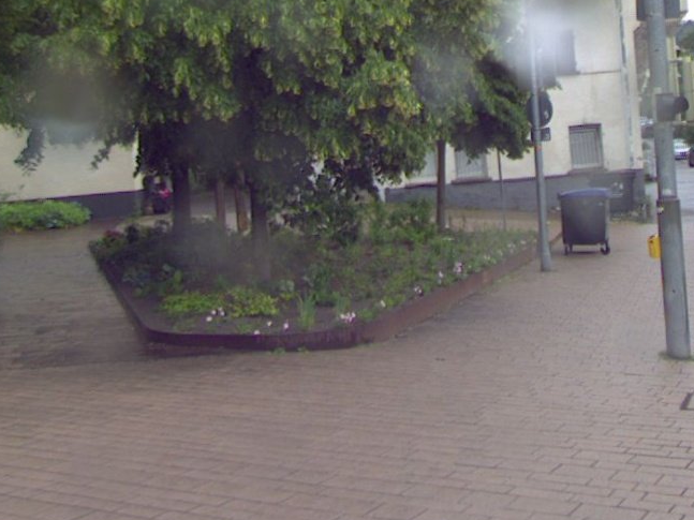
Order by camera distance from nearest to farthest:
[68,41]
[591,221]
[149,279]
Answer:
[68,41] < [149,279] < [591,221]

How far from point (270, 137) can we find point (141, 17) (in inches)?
76.9

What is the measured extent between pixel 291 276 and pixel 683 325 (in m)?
4.94

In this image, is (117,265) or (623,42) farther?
(623,42)

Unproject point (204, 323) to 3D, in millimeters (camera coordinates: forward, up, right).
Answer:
(11217, -618, -1485)

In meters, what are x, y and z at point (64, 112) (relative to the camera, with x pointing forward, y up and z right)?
(11.93, 1.62, -3.20)

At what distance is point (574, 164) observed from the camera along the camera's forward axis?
31.5 m

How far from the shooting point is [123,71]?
37.4 feet

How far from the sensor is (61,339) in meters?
11.4

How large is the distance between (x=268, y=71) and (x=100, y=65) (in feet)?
5.88

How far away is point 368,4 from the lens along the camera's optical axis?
11.7 meters

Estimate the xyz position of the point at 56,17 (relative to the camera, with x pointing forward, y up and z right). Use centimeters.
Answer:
(1120, 250, -312)

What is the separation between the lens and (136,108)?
37.8ft

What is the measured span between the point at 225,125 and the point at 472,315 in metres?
3.79

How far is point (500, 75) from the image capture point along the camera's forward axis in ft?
71.7

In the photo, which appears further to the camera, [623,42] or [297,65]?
[623,42]

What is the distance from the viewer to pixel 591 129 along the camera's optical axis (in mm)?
36319

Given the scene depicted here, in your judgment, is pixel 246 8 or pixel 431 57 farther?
pixel 431 57

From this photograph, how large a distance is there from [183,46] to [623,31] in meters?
22.1

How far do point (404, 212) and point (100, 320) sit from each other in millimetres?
8870

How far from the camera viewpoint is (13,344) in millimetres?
11220

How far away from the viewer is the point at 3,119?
11.4m

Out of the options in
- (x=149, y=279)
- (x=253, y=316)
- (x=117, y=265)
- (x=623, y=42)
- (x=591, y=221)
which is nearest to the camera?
(x=253, y=316)
